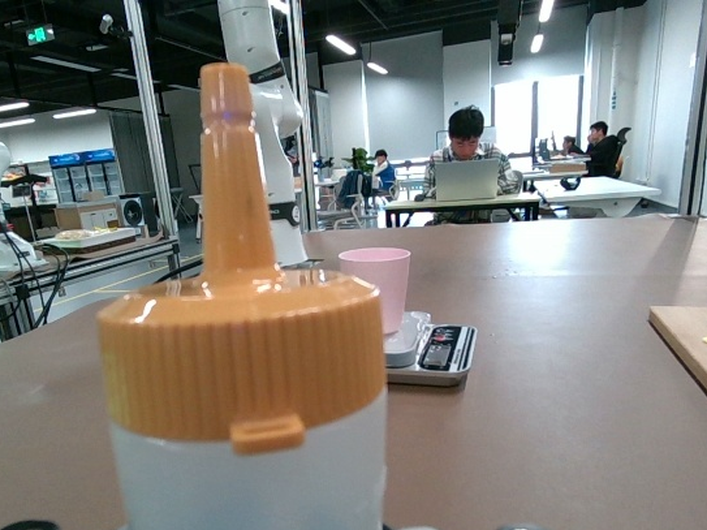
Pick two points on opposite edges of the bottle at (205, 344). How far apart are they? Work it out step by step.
Real size ≈ 4.8 cm
Edge pixels: (99, 344), (382, 344)
Size in pixels = 382 - 99 = 283 px
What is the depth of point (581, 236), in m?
1.276
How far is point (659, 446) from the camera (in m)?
0.365
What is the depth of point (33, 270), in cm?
149.1
